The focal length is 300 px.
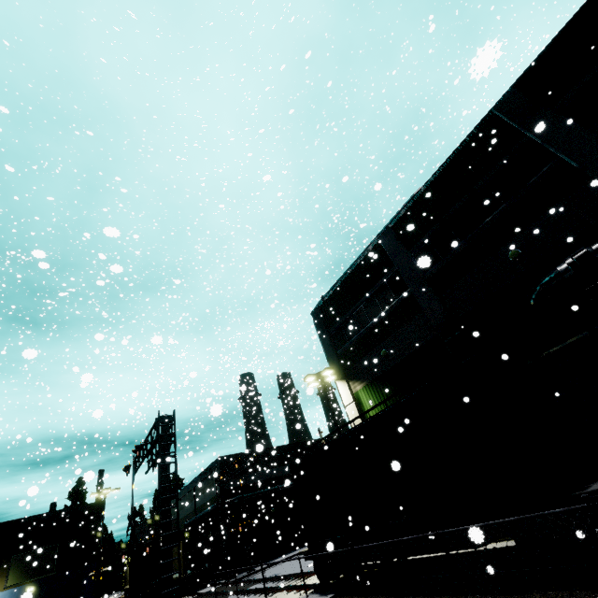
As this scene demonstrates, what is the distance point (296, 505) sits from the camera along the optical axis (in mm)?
36719

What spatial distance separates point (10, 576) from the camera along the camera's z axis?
2955 centimetres

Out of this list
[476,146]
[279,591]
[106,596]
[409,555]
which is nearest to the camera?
[106,596]

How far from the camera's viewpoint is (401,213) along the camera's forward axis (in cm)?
1747

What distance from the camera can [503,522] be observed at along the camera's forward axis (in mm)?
3707

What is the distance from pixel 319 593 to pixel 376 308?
541 inches

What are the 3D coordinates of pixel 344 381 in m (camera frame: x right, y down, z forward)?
(2.97, 5.42, 19.59)

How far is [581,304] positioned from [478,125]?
9.31 meters

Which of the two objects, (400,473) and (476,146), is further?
(476,146)

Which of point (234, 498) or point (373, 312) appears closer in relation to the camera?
point (373, 312)

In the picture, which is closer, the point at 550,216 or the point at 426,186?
the point at 550,216

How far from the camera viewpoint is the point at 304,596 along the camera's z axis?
1287 cm

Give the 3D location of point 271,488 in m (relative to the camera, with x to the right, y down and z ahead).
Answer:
(-3.25, 22.31, 35.25)

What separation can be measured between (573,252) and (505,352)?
494 centimetres

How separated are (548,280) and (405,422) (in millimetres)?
6920

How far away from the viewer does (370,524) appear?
35.3 feet

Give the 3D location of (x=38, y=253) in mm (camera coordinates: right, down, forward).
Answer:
(-3651, -636, 4195)

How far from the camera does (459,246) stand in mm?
14531

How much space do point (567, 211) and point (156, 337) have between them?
1450 cm

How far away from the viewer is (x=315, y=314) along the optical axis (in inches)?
907

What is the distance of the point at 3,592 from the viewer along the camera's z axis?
2870cm

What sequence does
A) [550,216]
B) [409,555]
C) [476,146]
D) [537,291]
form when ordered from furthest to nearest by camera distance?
[476,146] → [550,216] → [537,291] → [409,555]

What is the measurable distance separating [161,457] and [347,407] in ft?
35.6
